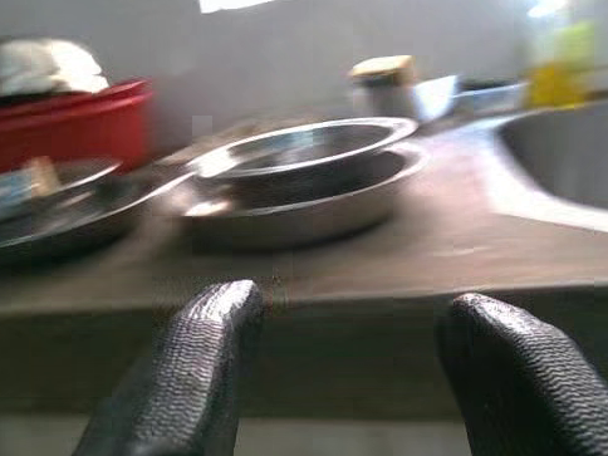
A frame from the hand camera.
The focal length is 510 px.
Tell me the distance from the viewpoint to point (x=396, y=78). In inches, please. about 24.8 inches
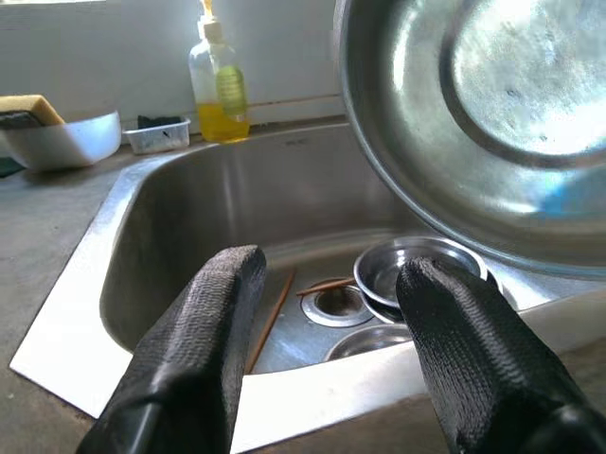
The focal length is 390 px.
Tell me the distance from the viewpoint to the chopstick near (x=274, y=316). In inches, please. about 20.0 inches
